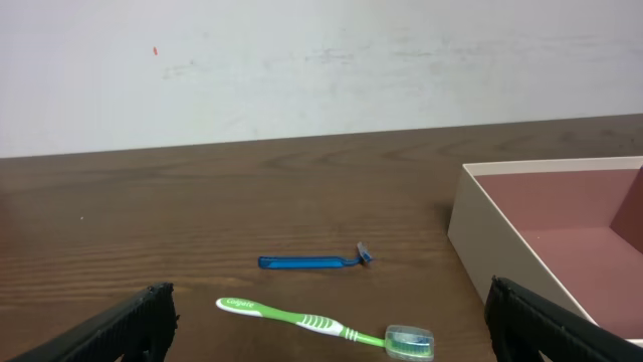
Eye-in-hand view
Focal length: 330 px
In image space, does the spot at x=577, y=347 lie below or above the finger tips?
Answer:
below
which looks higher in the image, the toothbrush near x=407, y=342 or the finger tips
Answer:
the finger tips
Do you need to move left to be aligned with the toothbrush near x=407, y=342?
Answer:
nope
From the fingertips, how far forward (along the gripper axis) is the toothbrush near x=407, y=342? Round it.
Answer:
roughly 10 cm
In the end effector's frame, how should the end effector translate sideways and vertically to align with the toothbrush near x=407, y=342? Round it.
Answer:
right 6 cm / down 15 cm
